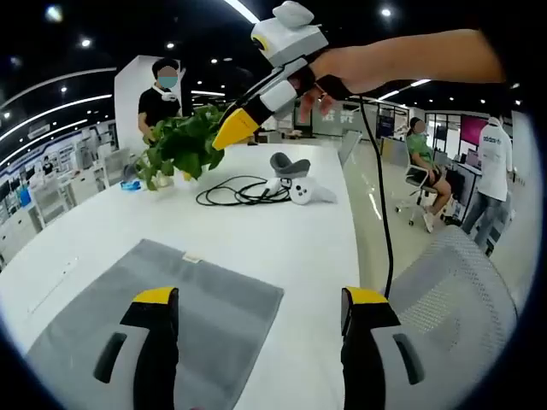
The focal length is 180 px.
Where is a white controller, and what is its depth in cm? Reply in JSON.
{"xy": [304, 191], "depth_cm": 50.9}
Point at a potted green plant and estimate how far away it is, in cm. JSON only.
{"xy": [185, 138], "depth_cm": 50.4}
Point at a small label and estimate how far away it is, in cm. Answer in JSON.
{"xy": [189, 258], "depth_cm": 31.6}
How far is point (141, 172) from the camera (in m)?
0.541
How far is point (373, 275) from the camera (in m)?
1.236
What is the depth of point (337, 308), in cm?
21.9
